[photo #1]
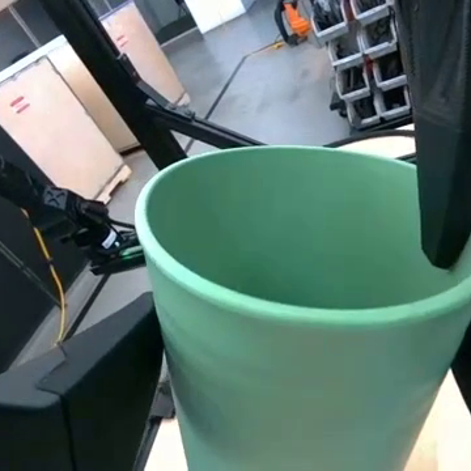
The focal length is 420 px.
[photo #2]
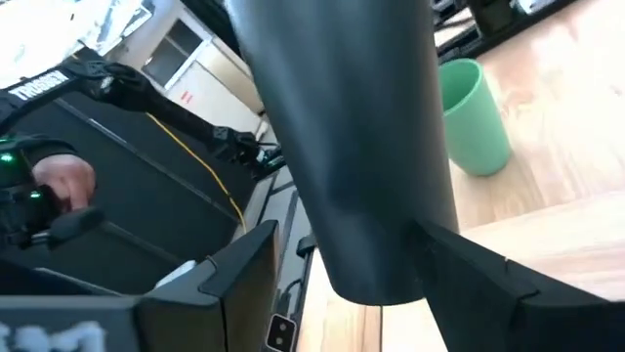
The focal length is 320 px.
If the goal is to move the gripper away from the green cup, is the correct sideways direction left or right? left
